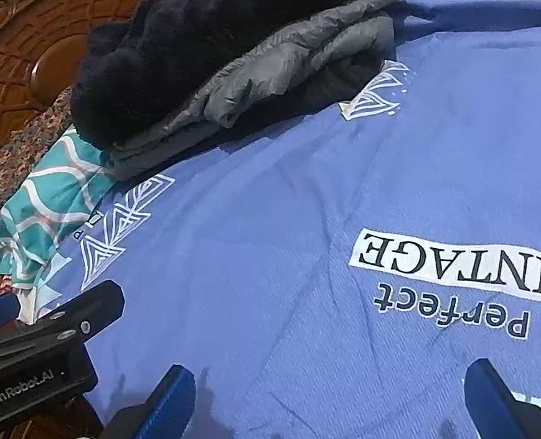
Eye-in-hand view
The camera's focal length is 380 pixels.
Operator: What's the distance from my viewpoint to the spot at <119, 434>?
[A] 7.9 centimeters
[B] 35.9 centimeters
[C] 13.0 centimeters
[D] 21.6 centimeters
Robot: A
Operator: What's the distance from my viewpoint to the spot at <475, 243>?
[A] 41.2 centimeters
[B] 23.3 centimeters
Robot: B
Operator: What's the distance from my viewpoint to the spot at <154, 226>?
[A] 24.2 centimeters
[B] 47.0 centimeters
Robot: B
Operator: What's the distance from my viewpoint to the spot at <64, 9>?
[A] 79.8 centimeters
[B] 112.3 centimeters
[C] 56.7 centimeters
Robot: A
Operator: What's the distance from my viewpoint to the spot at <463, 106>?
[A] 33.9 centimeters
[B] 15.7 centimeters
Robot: A
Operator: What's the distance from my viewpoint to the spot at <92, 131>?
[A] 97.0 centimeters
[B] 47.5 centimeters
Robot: B
